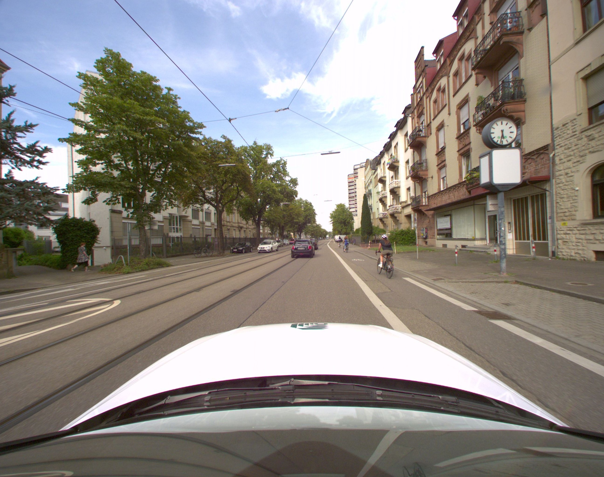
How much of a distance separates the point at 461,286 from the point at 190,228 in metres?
36.8

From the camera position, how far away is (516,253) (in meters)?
12.1

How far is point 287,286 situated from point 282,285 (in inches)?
6.8

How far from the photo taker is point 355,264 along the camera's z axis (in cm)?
1297

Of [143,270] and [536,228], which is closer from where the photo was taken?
[536,228]

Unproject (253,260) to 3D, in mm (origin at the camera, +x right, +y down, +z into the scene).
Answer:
(-3807, 1652, 16342)

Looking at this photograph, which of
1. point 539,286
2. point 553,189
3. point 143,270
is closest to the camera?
point 539,286

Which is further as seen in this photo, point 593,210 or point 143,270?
point 143,270

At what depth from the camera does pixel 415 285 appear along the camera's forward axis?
23.8ft

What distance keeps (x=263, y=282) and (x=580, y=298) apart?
26.0 ft

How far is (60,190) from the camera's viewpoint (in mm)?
13191

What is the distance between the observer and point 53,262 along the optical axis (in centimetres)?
1586

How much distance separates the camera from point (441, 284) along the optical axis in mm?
7294

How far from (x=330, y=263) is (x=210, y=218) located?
3446 centimetres

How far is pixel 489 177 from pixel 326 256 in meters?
12.4

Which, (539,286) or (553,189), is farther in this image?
(553,189)

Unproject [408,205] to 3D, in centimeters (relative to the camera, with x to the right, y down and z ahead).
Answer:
(1288, -390, 2856)

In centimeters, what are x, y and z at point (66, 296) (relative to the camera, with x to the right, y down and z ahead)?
(-718, 176, 676)

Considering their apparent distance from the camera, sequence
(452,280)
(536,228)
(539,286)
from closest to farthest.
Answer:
1. (539,286)
2. (452,280)
3. (536,228)

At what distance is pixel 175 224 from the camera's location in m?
32.9

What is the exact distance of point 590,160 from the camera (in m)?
8.57

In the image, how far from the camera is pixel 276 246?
93.4ft

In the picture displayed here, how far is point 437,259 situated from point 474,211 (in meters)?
6.21
